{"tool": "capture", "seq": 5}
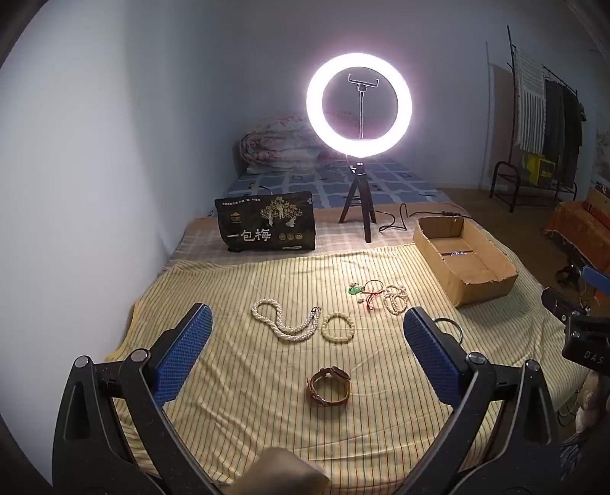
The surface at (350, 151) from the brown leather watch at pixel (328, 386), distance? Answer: About 49.3 cm
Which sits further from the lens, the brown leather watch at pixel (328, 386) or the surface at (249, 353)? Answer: The surface at (249, 353)
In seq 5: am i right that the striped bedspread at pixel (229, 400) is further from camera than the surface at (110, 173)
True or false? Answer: False
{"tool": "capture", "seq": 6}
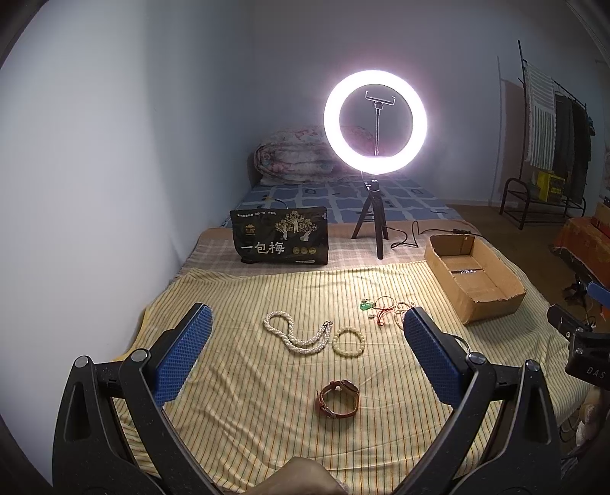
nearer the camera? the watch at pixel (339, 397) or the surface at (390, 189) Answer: The watch at pixel (339, 397)
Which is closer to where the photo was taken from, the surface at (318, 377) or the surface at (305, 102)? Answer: The surface at (318, 377)
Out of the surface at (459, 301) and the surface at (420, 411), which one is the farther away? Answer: The surface at (459, 301)
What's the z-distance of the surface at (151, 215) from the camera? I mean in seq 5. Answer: About 50.5 cm
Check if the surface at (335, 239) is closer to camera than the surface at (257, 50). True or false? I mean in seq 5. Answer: True
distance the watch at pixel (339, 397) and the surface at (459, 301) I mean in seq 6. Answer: About 28.9 cm
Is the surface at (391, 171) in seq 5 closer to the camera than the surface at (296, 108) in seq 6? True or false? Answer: True
